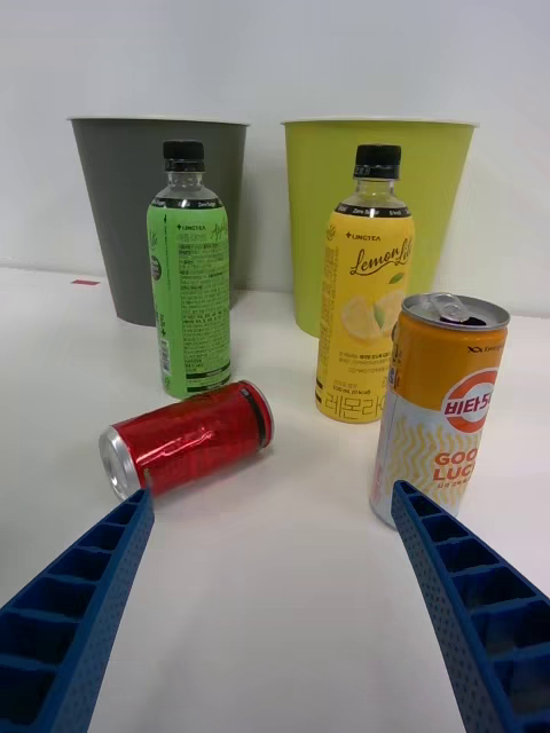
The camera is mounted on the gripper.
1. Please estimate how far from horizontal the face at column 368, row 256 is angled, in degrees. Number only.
90
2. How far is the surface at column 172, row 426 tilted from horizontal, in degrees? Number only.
21
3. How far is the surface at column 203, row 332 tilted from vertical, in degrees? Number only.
0
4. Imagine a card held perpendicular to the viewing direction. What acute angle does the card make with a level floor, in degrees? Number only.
63
